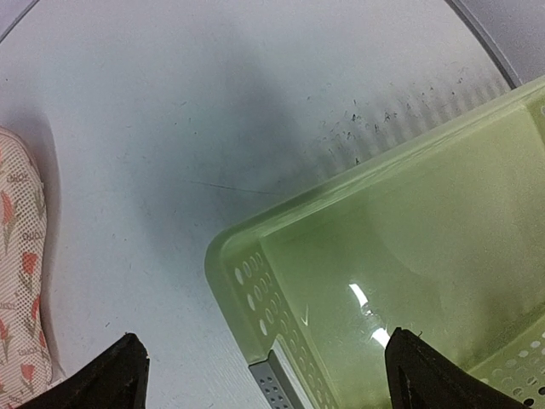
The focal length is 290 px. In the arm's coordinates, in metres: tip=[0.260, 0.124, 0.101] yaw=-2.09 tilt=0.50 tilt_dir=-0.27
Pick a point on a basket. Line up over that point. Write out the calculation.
Basket: at (422, 240)
Where the gripper would land: (289, 280)
Offset right in the image ≈ 0.100 m
Offset up in the image ≈ 0.027 m
Image right, in the arm's axes = (cos(yaw), sin(yaw)) = (cos(-2.09), sin(-2.09)) = (-0.496, -0.868)
Image up, in the arm's axes = (-sin(yaw), cos(yaw)) = (0.868, -0.496)
Move = offset right * image right + offset up * image up = 0.100 * (-0.496, -0.868) + 0.027 * (0.868, -0.496) = (-0.026, -0.100) m
New position = tip + move = (0.260, 0.124) + (-0.026, -0.100) = (0.234, 0.024) m
Length of the move = sqrt((-0.026)^2 + (-0.100)^2) = 0.103 m
Lined up to begin with (within 0.02 m)? 0.103 >= 0.02, so no
